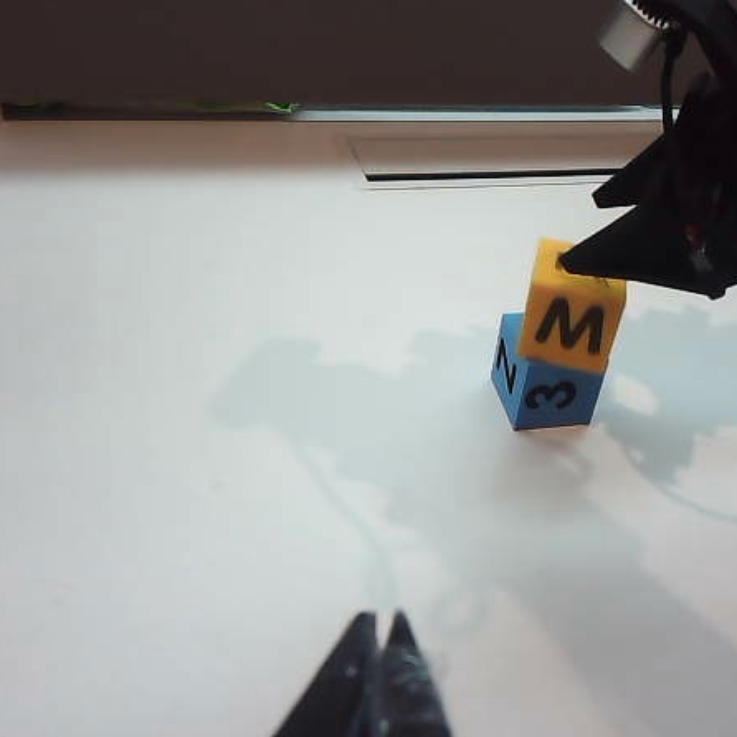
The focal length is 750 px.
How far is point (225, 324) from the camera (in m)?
0.489
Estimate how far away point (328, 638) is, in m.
0.326
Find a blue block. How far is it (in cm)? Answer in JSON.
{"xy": [542, 394], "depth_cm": 43.1}
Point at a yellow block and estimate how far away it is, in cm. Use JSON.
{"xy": [570, 323], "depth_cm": 40.1}
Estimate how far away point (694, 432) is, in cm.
46.3
